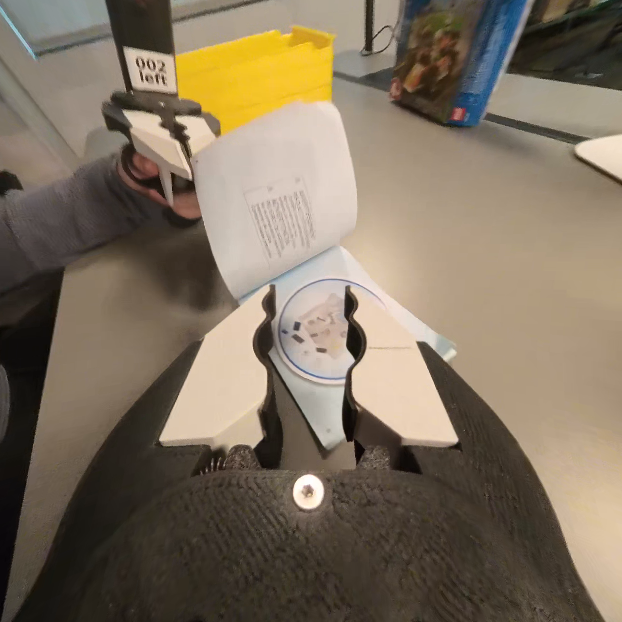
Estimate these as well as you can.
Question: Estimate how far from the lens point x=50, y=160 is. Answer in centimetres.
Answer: roughly 201.5 cm

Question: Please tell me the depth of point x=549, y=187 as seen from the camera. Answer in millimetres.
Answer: roughly 261 mm

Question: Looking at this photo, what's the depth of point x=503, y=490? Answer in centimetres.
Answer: roughly 5.4 cm

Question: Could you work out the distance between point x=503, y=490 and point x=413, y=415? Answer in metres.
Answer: roughly 0.022 m

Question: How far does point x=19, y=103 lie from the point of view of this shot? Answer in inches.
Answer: roughly 66.6 in

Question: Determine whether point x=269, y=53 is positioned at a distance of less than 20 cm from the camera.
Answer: no

